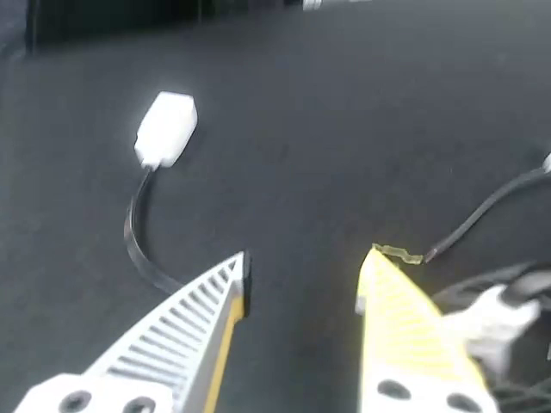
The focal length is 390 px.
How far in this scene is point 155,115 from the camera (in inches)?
12.78

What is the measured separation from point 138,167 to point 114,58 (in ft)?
0.58

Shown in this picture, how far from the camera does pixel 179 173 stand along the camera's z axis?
0.993 ft

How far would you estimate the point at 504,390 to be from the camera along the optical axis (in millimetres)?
202

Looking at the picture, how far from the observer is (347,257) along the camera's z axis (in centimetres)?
25.4

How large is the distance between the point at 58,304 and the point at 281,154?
0.616ft

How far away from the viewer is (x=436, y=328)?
3.55 inches

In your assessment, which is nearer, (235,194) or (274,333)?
(274,333)

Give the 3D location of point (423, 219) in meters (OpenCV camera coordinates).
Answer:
(0.110, 0.013, 0.275)

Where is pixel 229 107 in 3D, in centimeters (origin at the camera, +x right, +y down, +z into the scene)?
(-3.4, -8.6, 35.9)

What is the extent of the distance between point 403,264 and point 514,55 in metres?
0.32

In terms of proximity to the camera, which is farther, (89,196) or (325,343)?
(89,196)

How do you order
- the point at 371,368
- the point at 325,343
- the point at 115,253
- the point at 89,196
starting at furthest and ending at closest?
the point at 89,196, the point at 115,253, the point at 325,343, the point at 371,368

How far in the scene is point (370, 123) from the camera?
34.5 centimetres

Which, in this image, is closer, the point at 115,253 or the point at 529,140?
the point at 115,253

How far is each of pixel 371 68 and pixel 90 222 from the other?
1.004 ft

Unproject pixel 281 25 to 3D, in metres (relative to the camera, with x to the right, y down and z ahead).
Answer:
(0.019, -0.210, 0.467)

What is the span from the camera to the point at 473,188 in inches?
11.64

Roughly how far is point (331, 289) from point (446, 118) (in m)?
0.21

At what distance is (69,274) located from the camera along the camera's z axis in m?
0.24

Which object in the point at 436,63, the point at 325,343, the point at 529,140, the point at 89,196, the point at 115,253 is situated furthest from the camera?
the point at 436,63

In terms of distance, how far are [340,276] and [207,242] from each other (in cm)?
8.9

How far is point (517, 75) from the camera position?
397 mm
